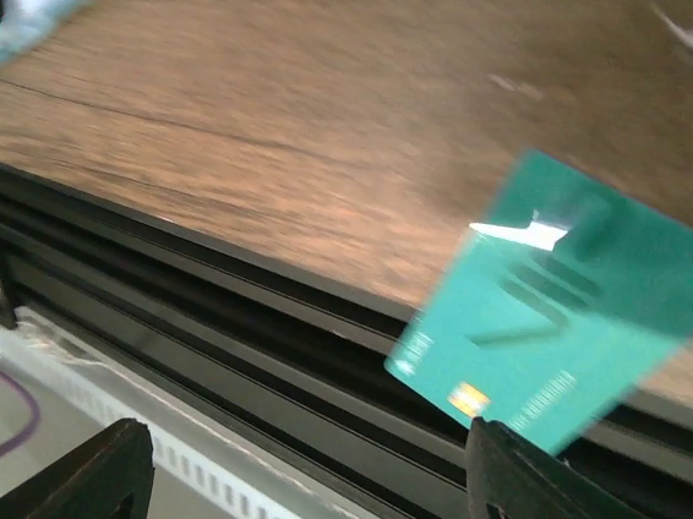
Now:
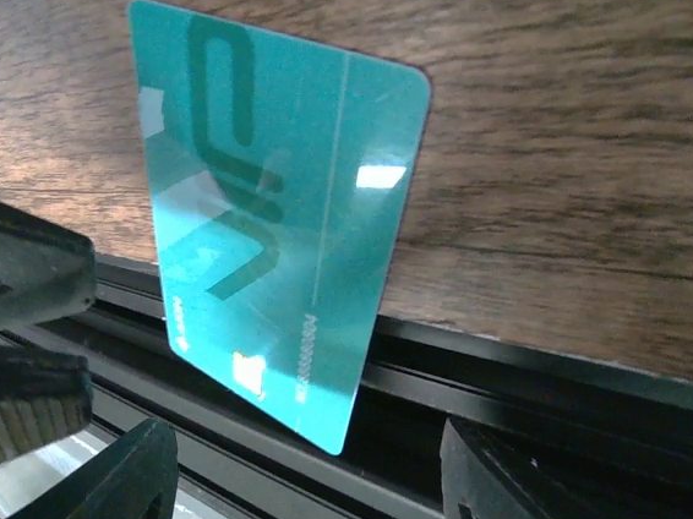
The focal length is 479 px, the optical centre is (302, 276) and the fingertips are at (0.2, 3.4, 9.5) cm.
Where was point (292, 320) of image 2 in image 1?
[546, 373]
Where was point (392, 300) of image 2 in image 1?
[657, 382]
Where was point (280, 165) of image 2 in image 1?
[607, 282]
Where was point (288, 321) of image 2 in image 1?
[541, 373]
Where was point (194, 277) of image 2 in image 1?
[457, 325]
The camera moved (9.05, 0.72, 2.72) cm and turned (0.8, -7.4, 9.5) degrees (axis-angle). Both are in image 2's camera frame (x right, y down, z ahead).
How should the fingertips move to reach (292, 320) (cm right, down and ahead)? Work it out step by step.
Match in image 1: (546, 373)
Lens distortion: small
With the camera's turn undone = (546, 373) rotated by (-0.8, 7.4, -9.5) degrees = (645, 338)
Disparity in x = 645 - 292 = 353 px
Pixels from centre = 645 - 302 = 343 px
Depth = (focal length · move right - pixels from centre · move ahead) / disparity = (479 · 9.05 - 343 · 2.72) / 353 = (4334.95 - 932.96) / 353 = 3401.99 / 353 = 9.6 cm
Right of the camera = (x - centre x) · depth / focal length = (292 - 302) · 9.6 / 479 = -0.2 cm
Down from the camera = (y - centre y) · depth / focal length = (320 - 276) · 9.6 / 479 = 0.9 cm
Offset = (right, down, depth) - fingertips = (-0.2, 0.9, 9.6) - (0.2, 3.4, 9.5) = (-0.4, -2.5, 0.1) cm
Between the fingers? no
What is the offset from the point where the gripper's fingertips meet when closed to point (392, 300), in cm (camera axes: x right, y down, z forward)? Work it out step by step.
Match in image 1: (657, 382)
Lens distortion: small
With the camera's turn undone = (657, 382) rotated by (-0.8, 7.4, -9.5) degrees = (780, 329)
Disparity in x = 780 - 392 = 388 px
Pixels from centre = 780 - 302 = 478 px
Depth = (focal length · move right - pixels from centre · move ahead) / disparity = (479 · 9.05 - 478 · 2.72) / 388 = (4334.95 - 1300.16) / 388 = 3034.79 / 388 = 7.8 cm
Right of the camera = (x - centre x) · depth / focal length = (392 - 302) · 7.8 / 479 = 1.5 cm
Down from the camera = (y - centre y) · depth / focal length = (300 - 276) · 7.8 / 479 = 0.4 cm
Offset = (right, down, depth) - fingertips = (1.5, 0.4, 7.8) - (0.2, 3.4, 9.5) = (1.3, -3.0, -1.7) cm
Between the fingers? no
